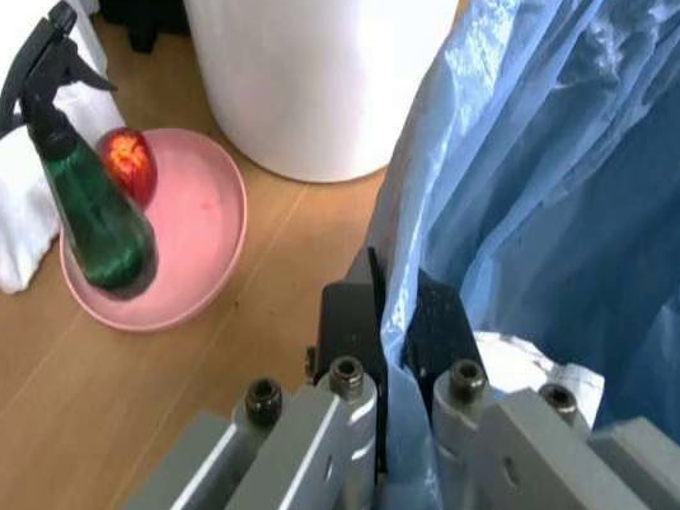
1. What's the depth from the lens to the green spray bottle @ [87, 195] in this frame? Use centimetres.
I'd estimate 38.4 centimetres.
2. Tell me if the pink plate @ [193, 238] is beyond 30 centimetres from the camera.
yep
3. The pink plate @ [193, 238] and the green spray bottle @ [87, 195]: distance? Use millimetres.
It's about 133 millimetres.
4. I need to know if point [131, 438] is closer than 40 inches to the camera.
yep
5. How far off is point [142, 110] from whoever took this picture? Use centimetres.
Its depth is about 58.3 centimetres.
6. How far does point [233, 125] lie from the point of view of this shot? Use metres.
0.537 metres or so.
